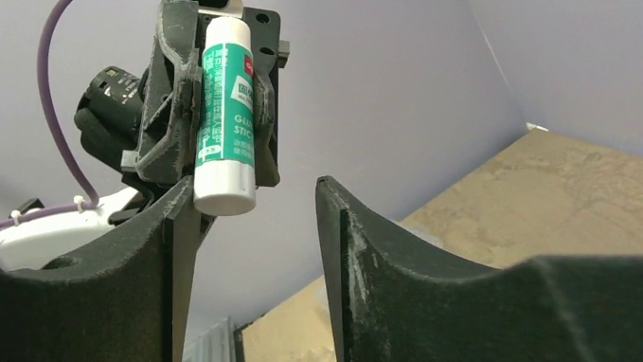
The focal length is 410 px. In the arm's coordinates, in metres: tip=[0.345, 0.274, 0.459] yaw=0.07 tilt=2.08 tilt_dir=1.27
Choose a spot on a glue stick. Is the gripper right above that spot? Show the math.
Glue stick: at (226, 155)
Going straight down, the gripper lands at: (258, 212)
Offset right in the picture: about 0.006 m (measured parallel to the ground, though from here the point appears left of the landing spot)
Offset up in the picture: about -0.017 m (measured parallel to the ground, though from here the point appears above the landing spot)
Picture right, in the arm's axes = (cos(yaw), sin(yaw)) = (cos(0.07), sin(0.07)) = (0.998, 0.070)
Picture up, in the arm's axes = (-sin(yaw), cos(yaw)) = (-0.070, 0.998)
Move = offset right * picture right + offset up * picture up = 0.006 * (0.998, 0.070) + (-0.017) * (-0.070, 0.998) = (0.007, -0.017) m
New position = tip + move = (0.345, 0.274) + (0.007, -0.017) = (0.352, 0.257) m
Distance to move = sqrt(0.007^2 + (-0.017)^2) = 0.018 m
Lined up (within 0.02 m)? 0.018 < 0.02, so yes
